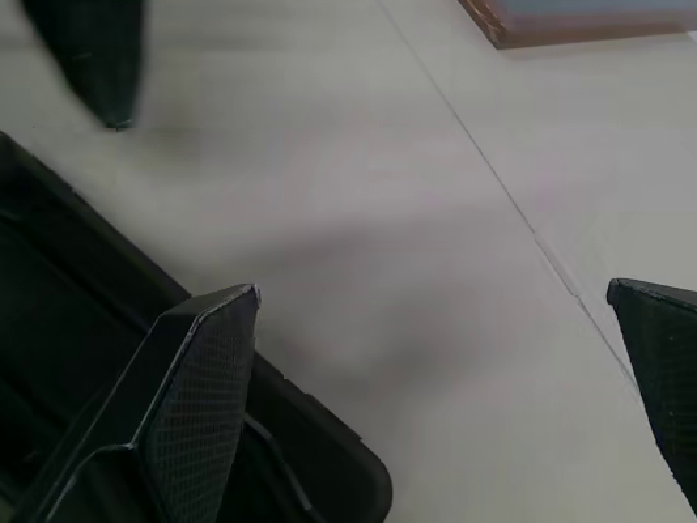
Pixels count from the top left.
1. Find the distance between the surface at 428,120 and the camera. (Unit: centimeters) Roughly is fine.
Depth: 33 centimeters.
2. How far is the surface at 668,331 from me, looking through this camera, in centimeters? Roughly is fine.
I'd say 8 centimeters.
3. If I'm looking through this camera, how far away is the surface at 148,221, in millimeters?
Looks like 221 millimeters.
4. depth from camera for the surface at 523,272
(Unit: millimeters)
Around 286 millimeters.
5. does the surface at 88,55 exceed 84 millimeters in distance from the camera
Yes
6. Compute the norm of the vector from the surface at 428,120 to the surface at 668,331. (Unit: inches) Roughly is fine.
Roughly 11 inches in a straight line.
